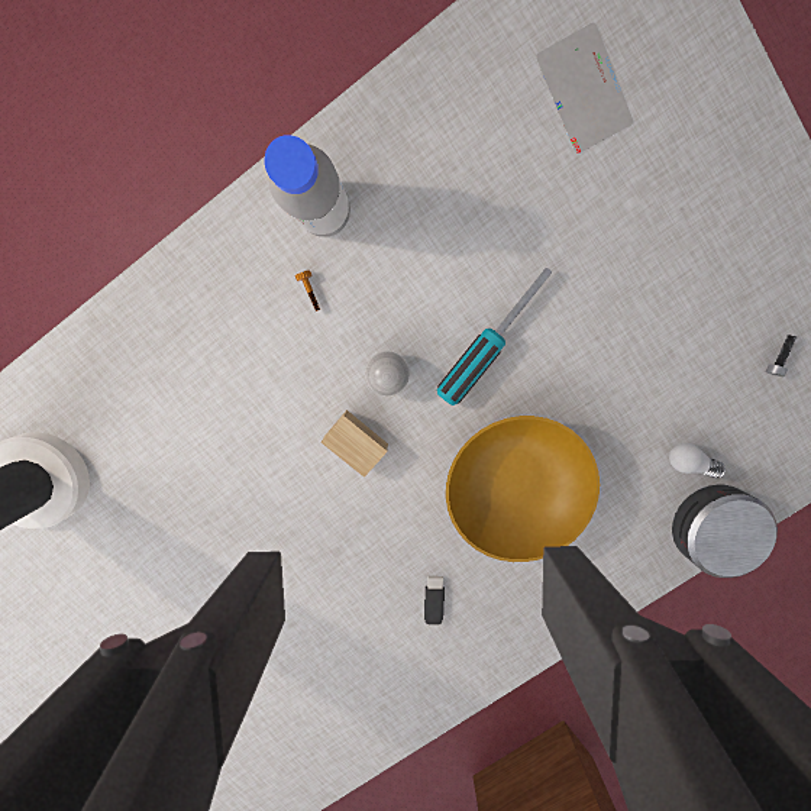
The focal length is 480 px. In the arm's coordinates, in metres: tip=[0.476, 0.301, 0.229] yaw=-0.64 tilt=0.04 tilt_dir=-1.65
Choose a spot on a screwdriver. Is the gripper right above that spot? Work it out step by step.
Screwdriver: pixel (482, 352)
Spot straight below the gripper: (401, 391)
Offset right in the picture ≈ 0.073 m
Offset up in the picture ≈ 0.038 m
Picture right, in the arm's axes = (cos(yaw), sin(yaw)) = (cos(-0.64), sin(-0.64)) = (0.802, -0.597)
Picture up, in the arm's axes = (-sin(yaw), cos(yaw)) = (0.597, 0.802)
Move = offset right × picture right + offset up × picture up = 0.073 × (0.802, -0.597) + 0.038 × (0.597, 0.802) = (0.081, -0.013) m
Goal = tip + move = (0.476, 0.301) + (0.081, -0.013) = (0.557, 0.288) m
Length of the move = √(0.081² + (-0.013)²) = 0.082 m
Lined up (within 0.02 m)? 0.082 ≥ 0.02, so no
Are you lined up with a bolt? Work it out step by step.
Bolt: pixel (307, 287)
Spot straight below the gripper: (401, 391)
Offset right in the picture ≈ -0.079 m
Offset up in the picture ≈ 0.097 m
Picture right, in the arm's axes = (cos(yaw), sin(yaw)) = (cos(-0.64), sin(-0.64)) = (0.802, -0.597)
Picture up, in the arm's axes = (-sin(yaw), cos(yaw)) = (0.597, 0.802)
Move = offset right × picture right + offset up × picture up = -0.079 × (0.802, -0.597) + 0.097 × (0.597, 0.802) = (-0.005, 0.125) m
Goal = tip + move = (0.476, 0.301) + (-0.005, 0.125) = (0.471, 0.426) m
Length of the move = √((-0.005)² + 0.125²) = 0.125 m
Lined up (within 0.02 m)? 0.125 ≥ 0.02, so no
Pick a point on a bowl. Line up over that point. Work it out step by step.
Bowl: pixel (522, 488)
Spot straight below the gripper: (401, 391)
Offset right in the picture ≈ 0.116 m
Offset up in the picture ≈ -0.097 m
Picture right, in the arm's axes = (cos(yaw), sin(yaw)) = (cos(-0.64), sin(-0.64)) = (0.802, -0.597)
Picture up, in the arm's axes = (-sin(yaw), cos(yaw)) = (0.597, 0.802)
Move = offset right × picture right + offset up × picture up = 0.116 × (0.802, -0.597) + (-0.097) × (0.597, 0.802) = (0.035, -0.147) m
Goal = tip + move = (0.476, 0.301) + (0.035, -0.147) = (0.511, 0.154) m
Length of the move = √(0.035² + (-0.147)²) = 0.151 m
Lined up to begin with (within 0.02 m)? 0.151 ≥ 0.02, so no
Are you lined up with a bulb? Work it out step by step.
Bulb: pixel (695, 461)
Spot straight below the gripper: (401, 391)
Offset right in the picture ≈ 0.268 m
Offset up in the picture ≈ -0.066 m
Picture right, in the arm's axes = (cos(yaw), sin(yaw)) = (cos(-0.64), sin(-0.64)) = (0.802, -0.597)
Picture up, in the arm's axes = (-sin(yaw), cos(yaw)) = (0.597, 0.802)
Move = offset right × picture right + offset up × picture up = 0.268 × (0.802, -0.597) + (-0.066) × (0.597, 0.802) = (0.176, -0.213) m
Goal = tip + move = (0.476, 0.301) + (0.176, -0.213) = (0.652, 0.088) m
Length of the move = √(0.176² + (-0.213)²) = 0.276 m
Lined up (within 0.02 m)? 0.276 ≥ 0.02, so no
